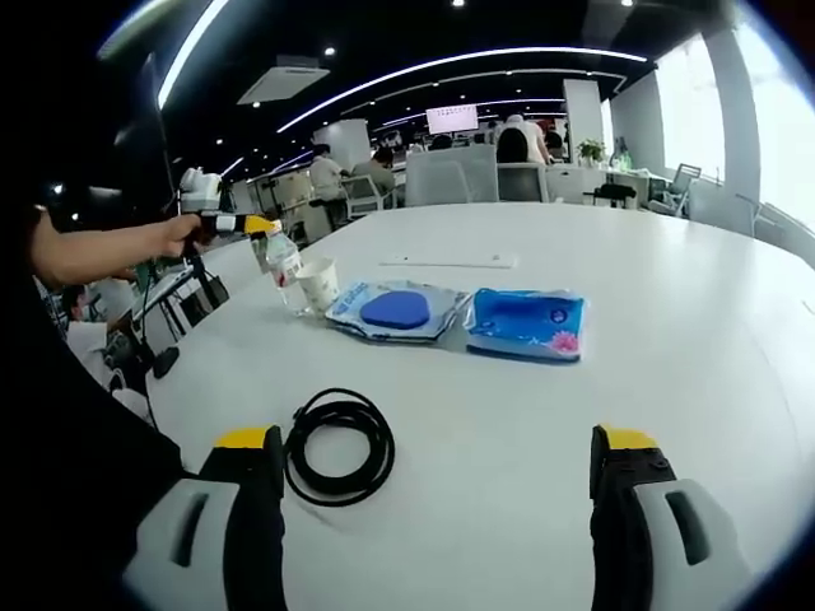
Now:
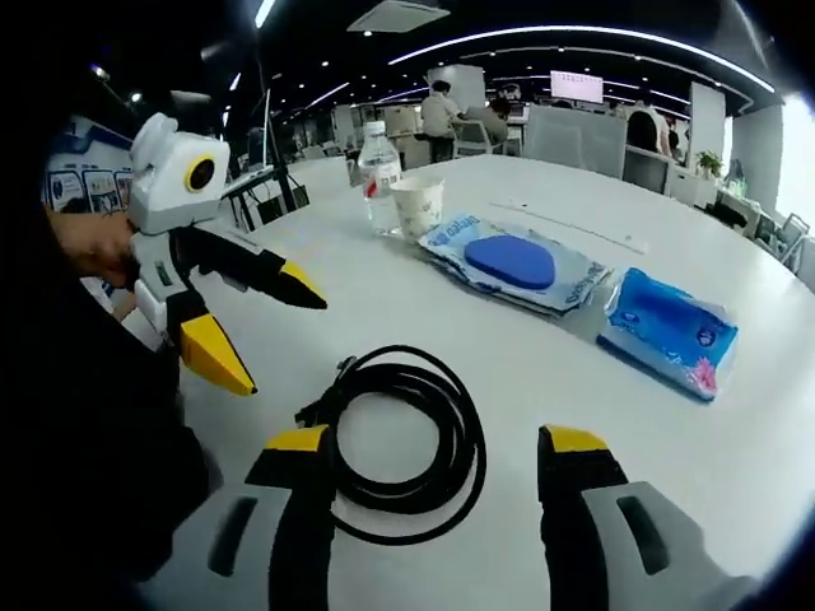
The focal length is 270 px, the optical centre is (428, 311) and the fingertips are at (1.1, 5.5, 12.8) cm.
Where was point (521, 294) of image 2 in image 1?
[405, 334]
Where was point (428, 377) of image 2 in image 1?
[352, 406]
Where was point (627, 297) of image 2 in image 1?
[482, 311]
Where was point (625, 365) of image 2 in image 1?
[495, 359]
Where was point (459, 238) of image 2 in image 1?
[355, 304]
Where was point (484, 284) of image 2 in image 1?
[378, 334]
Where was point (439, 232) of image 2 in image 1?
[340, 303]
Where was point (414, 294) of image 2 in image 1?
[330, 356]
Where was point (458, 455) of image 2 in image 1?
[378, 450]
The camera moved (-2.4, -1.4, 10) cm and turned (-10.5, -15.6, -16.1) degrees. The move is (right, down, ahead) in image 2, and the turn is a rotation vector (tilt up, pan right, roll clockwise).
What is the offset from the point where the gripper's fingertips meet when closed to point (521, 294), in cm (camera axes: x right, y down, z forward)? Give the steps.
Same point in image 1: (405, 334)
Lens distortion: too large to triangulate
Estimated depth ≈ 25.0 cm
Right of the camera ≈ 8.9 cm
Down from the camera ≈ -1.6 cm
Offset = (right, down, depth) − fingertips = (8.9, -1.6, 25.0) − (1.1, 5.5, 12.8) = (7.8, -7.1, 12.2) cm
Is that point where the fingertips would close? no
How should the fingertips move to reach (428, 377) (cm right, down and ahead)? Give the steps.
Same point in image 1: (352, 406)
Lens distortion: too large to triangulate
Estimated depth ≈ 19.2 cm
Right of the camera = (x − centre x) × depth / focal length = (428 − 428) × 19.2 / 270 = 0.0 cm
Down from the camera = (y − centre y) × depth / focal length = (377 − 311) × 19.2 / 270 = 4.7 cm
Offset = (right, down, depth) − fingertips = (0.0, 4.7, 19.2) − (1.1, 5.5, 12.8) = (-1.1, -0.8, 6.4) cm
Is that point where the fingertips would close? no
